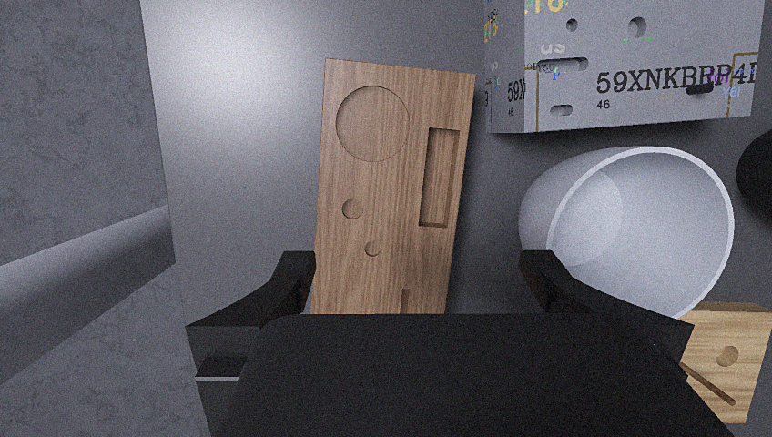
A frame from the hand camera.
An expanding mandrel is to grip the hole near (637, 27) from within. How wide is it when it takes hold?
about 1.0 cm
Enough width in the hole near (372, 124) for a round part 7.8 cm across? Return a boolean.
false
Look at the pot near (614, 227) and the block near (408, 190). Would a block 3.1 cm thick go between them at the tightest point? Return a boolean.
true
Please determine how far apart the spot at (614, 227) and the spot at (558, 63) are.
about 14.5 cm
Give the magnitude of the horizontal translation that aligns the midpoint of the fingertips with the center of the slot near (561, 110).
about 10.3 cm
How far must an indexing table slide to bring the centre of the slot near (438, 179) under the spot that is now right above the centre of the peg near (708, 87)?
about 14.0 cm
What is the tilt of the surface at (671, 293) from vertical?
about 3°
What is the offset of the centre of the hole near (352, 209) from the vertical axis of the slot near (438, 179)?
about 5.6 cm
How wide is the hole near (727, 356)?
about 1.8 cm
